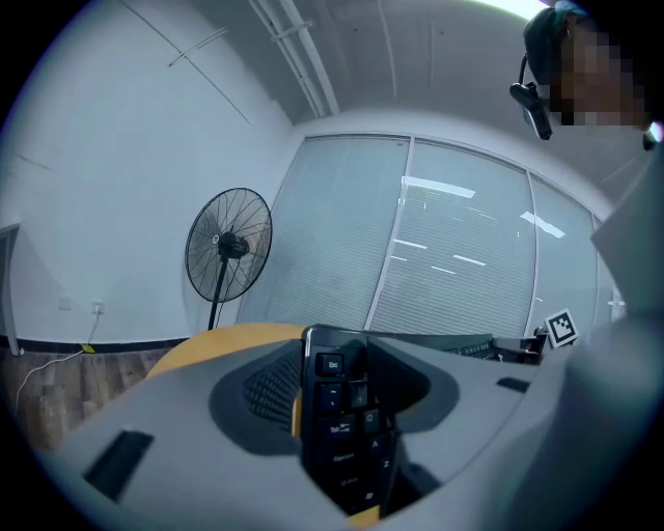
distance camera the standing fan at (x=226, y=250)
around 0.909 m
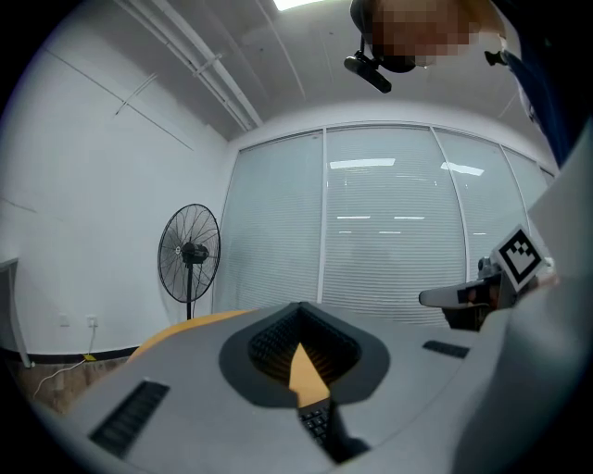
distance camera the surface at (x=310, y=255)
around 1.004 m
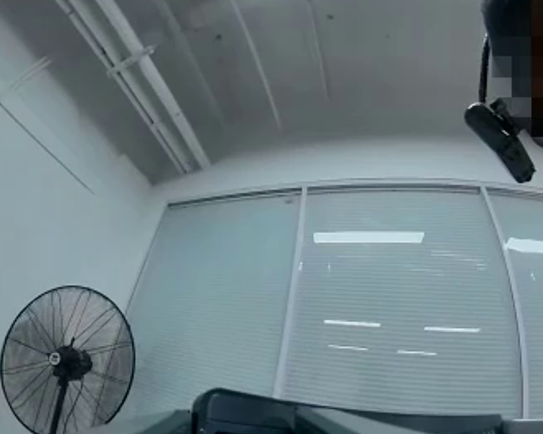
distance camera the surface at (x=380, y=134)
around 1.471 m
